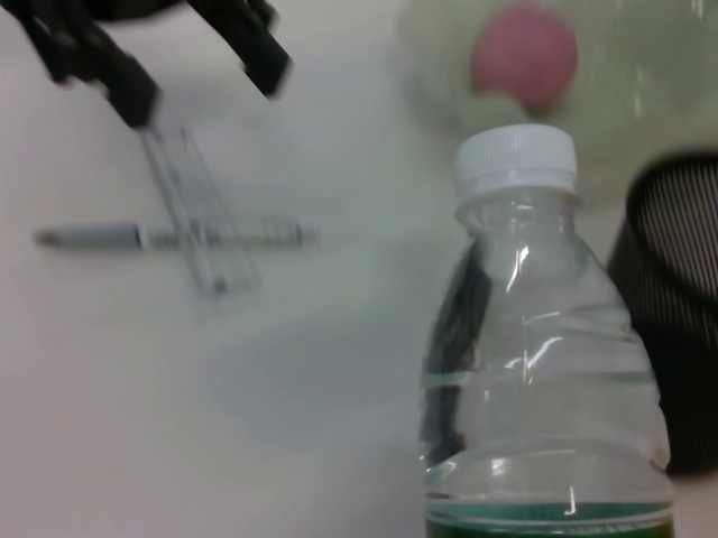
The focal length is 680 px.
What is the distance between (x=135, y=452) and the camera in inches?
11.16

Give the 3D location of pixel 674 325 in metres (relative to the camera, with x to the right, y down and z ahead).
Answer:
(0.102, 0.018, 0.228)

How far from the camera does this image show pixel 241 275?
35.0 centimetres

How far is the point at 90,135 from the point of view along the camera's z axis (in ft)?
1.394

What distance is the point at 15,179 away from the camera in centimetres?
39.5

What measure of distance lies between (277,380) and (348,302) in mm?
56

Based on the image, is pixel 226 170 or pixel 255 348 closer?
pixel 255 348

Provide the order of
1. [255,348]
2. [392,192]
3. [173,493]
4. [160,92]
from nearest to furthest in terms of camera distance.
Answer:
[173,493] → [255,348] → [392,192] → [160,92]

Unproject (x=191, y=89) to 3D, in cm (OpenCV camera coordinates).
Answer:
(-11.8, -12.3, 46.0)

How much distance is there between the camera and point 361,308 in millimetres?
338

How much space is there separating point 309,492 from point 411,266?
13.3 cm

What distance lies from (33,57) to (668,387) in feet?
1.497

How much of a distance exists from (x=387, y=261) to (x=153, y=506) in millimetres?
164

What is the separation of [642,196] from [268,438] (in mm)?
177

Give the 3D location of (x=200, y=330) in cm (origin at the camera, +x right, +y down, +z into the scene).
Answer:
(-8.0, 2.9, 32.7)

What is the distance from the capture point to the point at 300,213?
1.256 feet

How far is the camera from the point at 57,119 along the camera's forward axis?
435 millimetres

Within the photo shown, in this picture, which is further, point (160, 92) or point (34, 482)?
point (160, 92)

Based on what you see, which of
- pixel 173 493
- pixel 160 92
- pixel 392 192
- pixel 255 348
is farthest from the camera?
pixel 160 92

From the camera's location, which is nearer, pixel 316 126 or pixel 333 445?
pixel 333 445

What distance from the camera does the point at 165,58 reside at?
48.4cm

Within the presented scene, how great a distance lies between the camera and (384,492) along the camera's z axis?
0.274 metres
